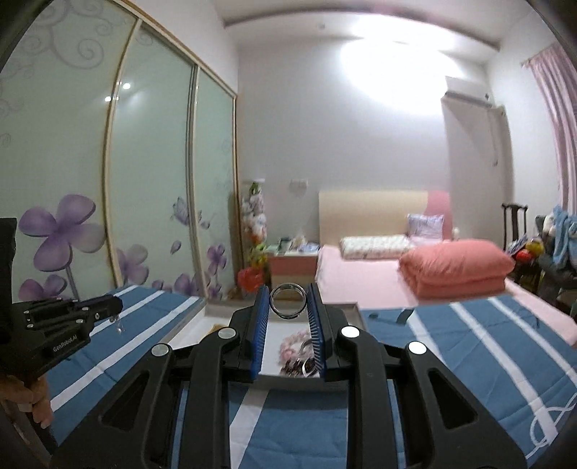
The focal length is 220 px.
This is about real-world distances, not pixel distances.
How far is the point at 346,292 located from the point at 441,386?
1.24 metres

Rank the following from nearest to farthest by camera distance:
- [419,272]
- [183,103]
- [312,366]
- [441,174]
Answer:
[312,366]
[419,272]
[183,103]
[441,174]

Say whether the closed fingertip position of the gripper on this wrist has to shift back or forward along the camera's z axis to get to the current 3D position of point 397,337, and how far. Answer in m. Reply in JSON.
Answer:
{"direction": "forward", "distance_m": 0.200}

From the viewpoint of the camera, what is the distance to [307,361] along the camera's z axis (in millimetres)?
282

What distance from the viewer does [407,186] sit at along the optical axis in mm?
2049

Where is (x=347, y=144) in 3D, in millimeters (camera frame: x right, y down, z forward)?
(603, -922, 2111)

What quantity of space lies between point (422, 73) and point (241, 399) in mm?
3121

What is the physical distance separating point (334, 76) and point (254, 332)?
8.824ft

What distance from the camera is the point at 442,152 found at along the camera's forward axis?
1908mm

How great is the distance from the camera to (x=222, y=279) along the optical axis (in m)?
2.03

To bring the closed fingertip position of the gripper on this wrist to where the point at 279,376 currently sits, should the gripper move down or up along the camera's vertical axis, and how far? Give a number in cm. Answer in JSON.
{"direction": "down", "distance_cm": 13.6}

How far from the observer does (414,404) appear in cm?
4.4

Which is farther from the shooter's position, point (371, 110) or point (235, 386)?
point (371, 110)

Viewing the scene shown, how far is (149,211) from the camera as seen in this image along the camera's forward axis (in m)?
1.14

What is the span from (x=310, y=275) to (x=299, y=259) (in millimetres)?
173

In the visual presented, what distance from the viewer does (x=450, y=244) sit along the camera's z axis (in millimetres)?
1103

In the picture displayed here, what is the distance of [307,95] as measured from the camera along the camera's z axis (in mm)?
2103

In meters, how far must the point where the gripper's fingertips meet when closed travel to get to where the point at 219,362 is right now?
0.07

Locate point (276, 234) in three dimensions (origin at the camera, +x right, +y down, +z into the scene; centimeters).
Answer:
(-12.9, 0.7, 237.6)

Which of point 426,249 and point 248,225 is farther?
point 248,225

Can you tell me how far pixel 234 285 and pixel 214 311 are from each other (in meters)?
1.92

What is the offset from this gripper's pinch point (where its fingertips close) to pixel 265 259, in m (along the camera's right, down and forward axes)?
(-0.233, 0.213, 2.072)

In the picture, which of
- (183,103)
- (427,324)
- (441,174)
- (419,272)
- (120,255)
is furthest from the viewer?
(441,174)

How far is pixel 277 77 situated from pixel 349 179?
1.47 meters

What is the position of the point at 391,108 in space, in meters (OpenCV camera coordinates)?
(1.108, -1.358, 1.953)

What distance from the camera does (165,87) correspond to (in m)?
1.11

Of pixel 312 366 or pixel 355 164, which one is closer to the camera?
pixel 312 366
